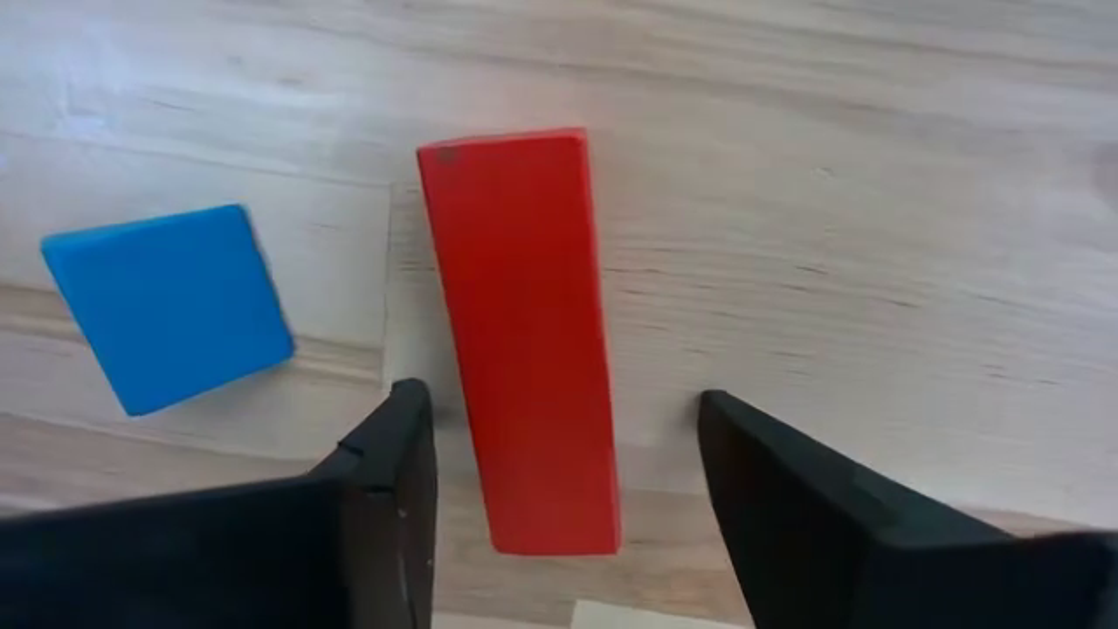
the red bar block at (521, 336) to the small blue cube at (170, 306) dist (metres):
0.059
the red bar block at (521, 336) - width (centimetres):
2.3
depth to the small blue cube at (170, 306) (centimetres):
9.3
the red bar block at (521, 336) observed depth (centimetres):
8.8
